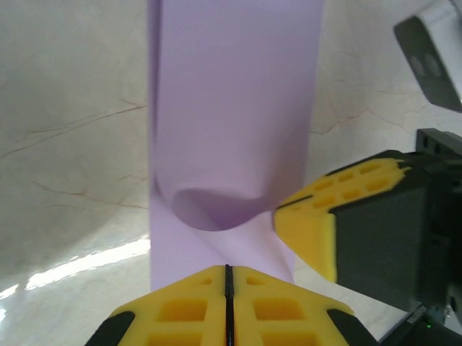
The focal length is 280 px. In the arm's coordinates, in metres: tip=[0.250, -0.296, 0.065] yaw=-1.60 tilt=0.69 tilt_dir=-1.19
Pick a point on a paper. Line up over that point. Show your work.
Paper: at (231, 108)
Where the gripper would land: (166, 235)
Gap right in the image ≈ 0.035 m
Gap up in the image ≈ 0.057 m
Image right, in the arm's axes = (cos(yaw), sin(yaw)) = (cos(-1.60), sin(-1.60)) = (-0.029, -1.000)
Image up, in the arm's axes = (-sin(yaw), cos(yaw)) = (1.000, -0.029)
Move = gap right × image right + gap up × image up = 0.035 × (-0.029, -1.000) + 0.057 × (1.000, -0.029) = (0.056, -0.037) m
New position = tip + move = (0.250, -0.296) + (0.056, -0.037) = (0.306, -0.333) m
Distance to move = √(0.056² + (-0.037)²) = 0.067 m
Already lined up (within 0.02 m)? 0.067 ≥ 0.02, so no
